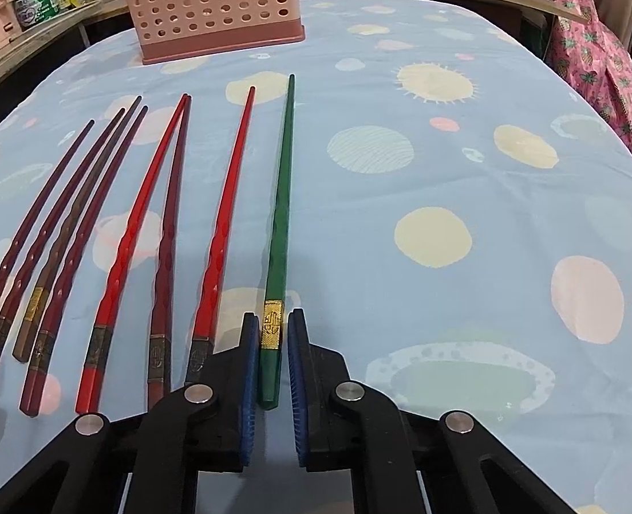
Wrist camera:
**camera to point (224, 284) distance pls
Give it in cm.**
14.2 cm

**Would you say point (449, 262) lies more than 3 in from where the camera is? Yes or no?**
yes

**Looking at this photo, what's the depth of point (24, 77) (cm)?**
41.4 cm

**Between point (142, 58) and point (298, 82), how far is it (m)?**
0.236 m

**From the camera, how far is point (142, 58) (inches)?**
13.3 in

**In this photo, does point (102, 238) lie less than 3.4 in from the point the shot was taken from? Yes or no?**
no

